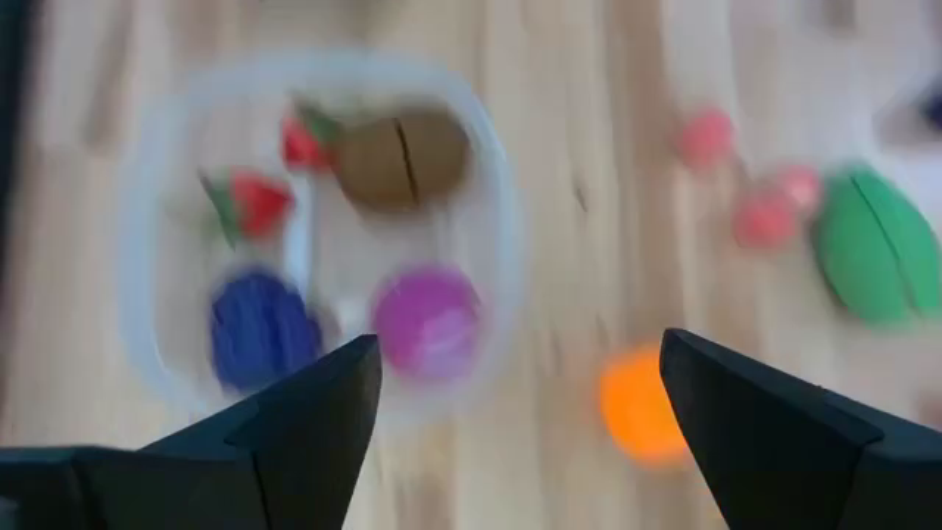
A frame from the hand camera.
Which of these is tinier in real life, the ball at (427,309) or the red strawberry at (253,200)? The red strawberry
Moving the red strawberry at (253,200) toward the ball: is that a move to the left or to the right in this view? Right
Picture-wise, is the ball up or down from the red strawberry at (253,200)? Down
